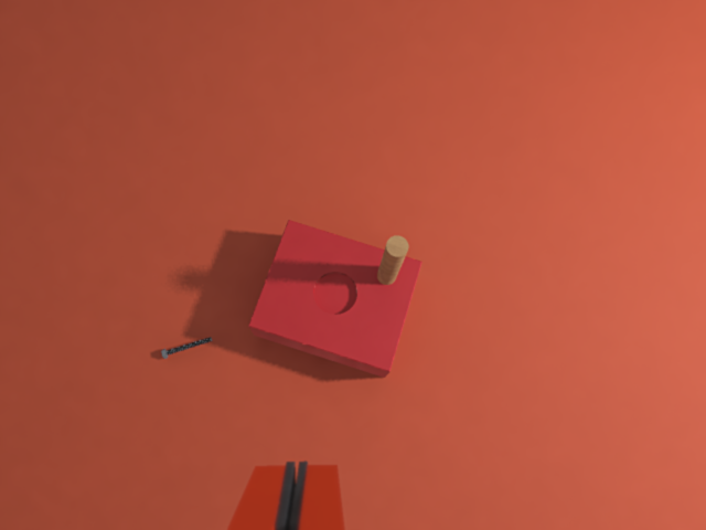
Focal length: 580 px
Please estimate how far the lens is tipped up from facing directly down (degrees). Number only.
17
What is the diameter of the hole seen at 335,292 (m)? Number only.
0.023
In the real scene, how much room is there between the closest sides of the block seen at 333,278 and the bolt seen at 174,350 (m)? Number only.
0.022
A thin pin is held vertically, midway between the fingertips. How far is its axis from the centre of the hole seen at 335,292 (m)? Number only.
0.085
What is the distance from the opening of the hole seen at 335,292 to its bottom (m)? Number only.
0.003
